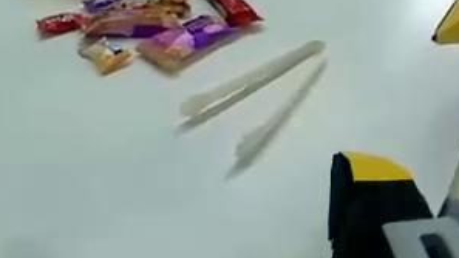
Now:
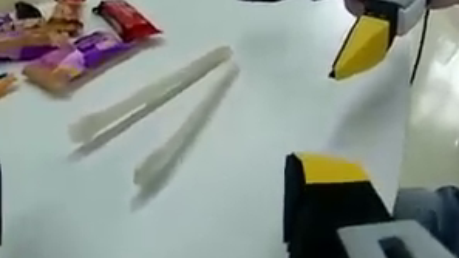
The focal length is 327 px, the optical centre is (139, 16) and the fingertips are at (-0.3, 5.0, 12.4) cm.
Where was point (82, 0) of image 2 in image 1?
out of view
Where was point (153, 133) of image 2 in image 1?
[252, 113]
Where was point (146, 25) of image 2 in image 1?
[248, 12]
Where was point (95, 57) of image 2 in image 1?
[203, 40]
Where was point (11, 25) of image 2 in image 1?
[122, 3]
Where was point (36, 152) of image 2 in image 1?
[145, 123]
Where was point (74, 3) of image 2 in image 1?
out of view
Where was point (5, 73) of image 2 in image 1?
[120, 49]
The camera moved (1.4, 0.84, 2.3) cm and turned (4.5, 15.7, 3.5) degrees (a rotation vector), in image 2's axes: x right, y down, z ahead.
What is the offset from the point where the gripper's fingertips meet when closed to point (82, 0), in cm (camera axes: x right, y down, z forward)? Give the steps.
In image 1: out of view, so can't triangulate
Depth by eye ~ 36.0 cm
Right of the camera = (x - centre x) * depth / focal length = (82 - 139) * 36.0 / 327 = -6.3 cm
Down from the camera = (y - centre y) * depth / focal length = (0 - 16) * 36.0 / 327 = -1.8 cm
Offset = (right, down, depth) - fingertips = (-6.3, -1.8, 36.0) - (-0.3, 5.0, 12.4) = (-6.0, -6.8, 23.6) cm
Between the fingers? no
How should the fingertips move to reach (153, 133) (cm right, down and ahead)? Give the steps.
In image 1: (252, 113)
Lens distortion: too large to triangulate
Depth by eye ~ 18.3 cm
Right of the camera ~ 0.8 cm
Down from the camera ~ 6.9 cm
Offset = (right, down, depth) - fingertips = (0.8, 6.9, 18.3) - (-0.3, 5.0, 12.4) = (1.1, 1.9, 5.9) cm
Between the fingers? no
